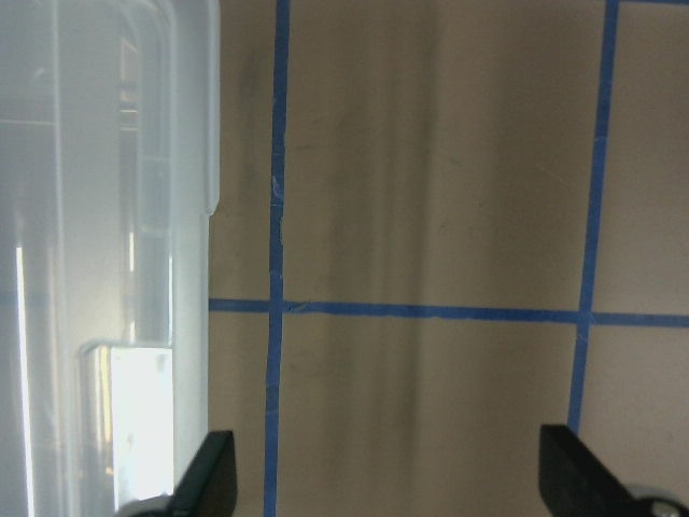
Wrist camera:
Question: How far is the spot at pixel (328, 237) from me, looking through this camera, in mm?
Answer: 425

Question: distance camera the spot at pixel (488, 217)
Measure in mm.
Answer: 426

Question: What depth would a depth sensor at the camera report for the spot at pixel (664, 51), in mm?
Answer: 412

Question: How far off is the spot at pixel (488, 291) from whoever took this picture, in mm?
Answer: 434

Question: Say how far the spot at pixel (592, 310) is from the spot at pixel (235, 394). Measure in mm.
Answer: 321

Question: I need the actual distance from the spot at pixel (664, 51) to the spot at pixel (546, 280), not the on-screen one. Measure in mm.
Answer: 213

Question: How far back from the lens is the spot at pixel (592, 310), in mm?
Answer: 437

